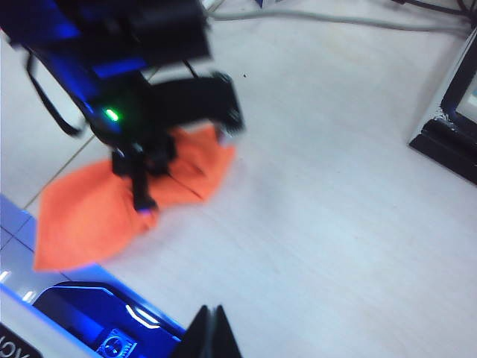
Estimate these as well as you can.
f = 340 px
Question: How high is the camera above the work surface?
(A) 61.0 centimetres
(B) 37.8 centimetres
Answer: B

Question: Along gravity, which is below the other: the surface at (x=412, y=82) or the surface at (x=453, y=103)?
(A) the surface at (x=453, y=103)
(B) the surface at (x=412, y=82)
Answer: B

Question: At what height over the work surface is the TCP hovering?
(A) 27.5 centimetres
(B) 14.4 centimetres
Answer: A

